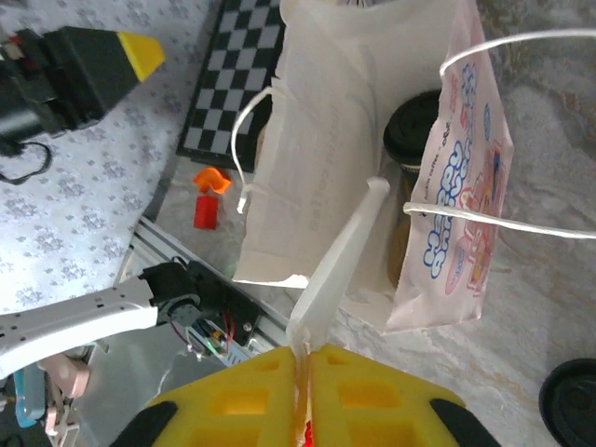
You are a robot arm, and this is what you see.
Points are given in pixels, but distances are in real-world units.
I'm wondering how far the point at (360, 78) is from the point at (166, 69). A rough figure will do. 55 cm.
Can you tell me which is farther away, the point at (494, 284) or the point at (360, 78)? The point at (494, 284).
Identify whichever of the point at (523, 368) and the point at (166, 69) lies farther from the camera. The point at (166, 69).
